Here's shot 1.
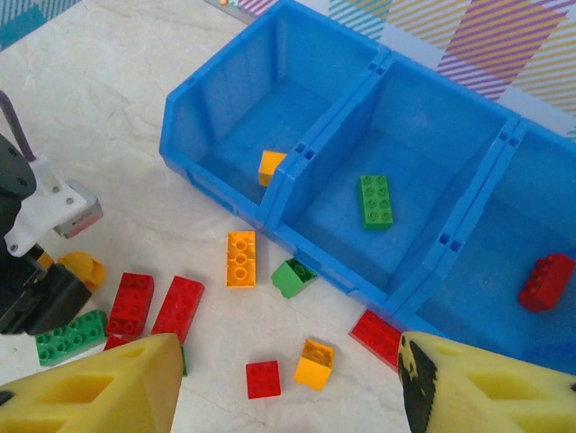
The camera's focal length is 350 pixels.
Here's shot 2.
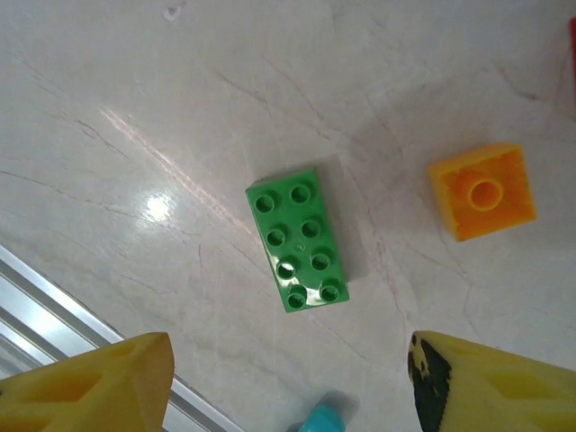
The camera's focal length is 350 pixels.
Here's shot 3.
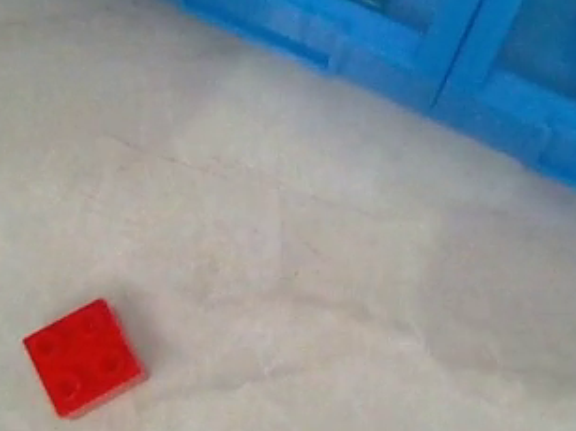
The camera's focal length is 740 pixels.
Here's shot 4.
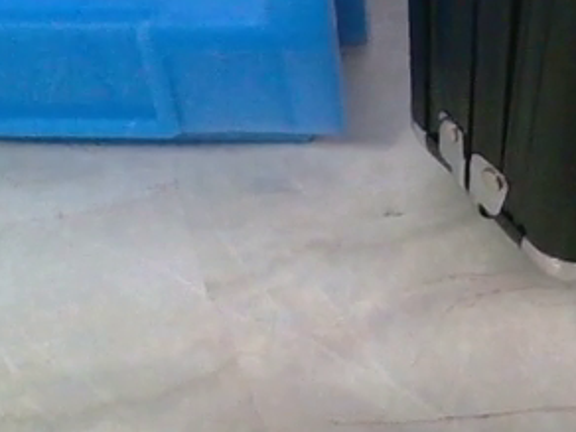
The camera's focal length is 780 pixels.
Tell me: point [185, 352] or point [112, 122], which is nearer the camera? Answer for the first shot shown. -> Point [185, 352]
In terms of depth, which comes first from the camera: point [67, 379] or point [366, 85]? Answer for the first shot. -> Point [67, 379]
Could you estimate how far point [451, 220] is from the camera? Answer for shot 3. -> 30.0 cm
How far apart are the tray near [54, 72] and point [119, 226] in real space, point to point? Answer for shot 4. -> 4.3 cm
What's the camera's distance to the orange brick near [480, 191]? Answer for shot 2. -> 14.6 cm
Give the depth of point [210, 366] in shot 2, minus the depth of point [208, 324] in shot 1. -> -16.8 cm
